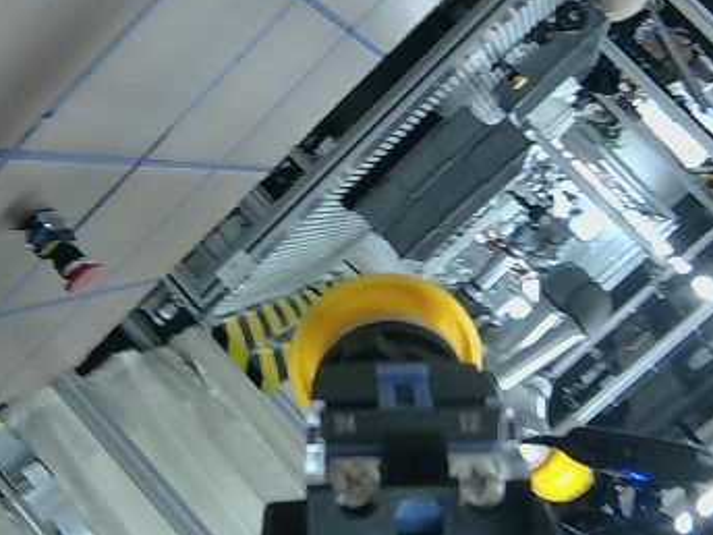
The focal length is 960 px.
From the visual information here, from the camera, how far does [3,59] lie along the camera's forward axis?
68.4 cm

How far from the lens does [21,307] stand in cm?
107.5

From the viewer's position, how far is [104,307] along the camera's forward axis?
127.8 cm

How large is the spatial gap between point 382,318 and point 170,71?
0.76 meters

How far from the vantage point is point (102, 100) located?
842mm

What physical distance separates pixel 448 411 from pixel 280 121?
3.591 feet

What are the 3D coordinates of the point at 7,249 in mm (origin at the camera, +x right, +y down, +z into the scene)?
(-346, -18, 942)

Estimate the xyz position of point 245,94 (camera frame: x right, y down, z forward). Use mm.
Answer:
(-125, -194, 1064)

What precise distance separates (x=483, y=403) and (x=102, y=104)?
2.505ft

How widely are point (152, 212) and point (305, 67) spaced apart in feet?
0.83

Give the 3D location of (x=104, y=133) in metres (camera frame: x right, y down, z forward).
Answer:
(-0.239, -0.127, 0.898)

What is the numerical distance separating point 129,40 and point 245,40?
0.19 m

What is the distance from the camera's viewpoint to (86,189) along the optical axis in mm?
964

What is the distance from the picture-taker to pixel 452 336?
0.19 meters

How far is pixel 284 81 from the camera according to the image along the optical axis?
44.22 inches

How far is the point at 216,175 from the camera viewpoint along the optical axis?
1.20 meters

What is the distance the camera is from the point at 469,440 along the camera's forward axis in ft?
0.46
